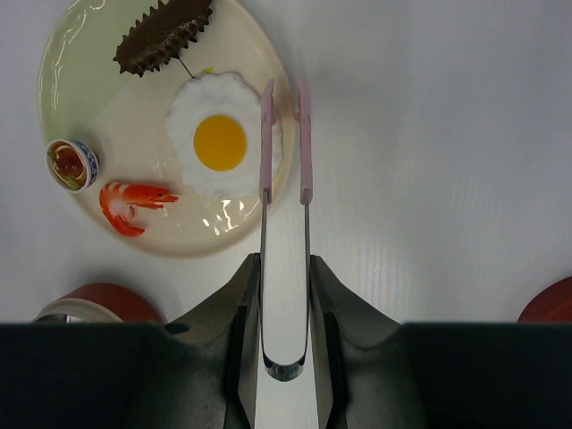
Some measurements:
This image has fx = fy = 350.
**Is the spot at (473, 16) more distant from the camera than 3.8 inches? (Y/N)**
Y

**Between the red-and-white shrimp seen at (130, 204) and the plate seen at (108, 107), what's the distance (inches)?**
approximately 3.0 inches

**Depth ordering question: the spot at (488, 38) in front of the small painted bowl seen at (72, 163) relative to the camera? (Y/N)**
Y

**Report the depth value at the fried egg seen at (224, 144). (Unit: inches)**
approximately 9.9 inches

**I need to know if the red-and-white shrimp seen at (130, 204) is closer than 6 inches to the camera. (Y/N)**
N

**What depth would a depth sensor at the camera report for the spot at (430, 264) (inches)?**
approximately 10.3 inches

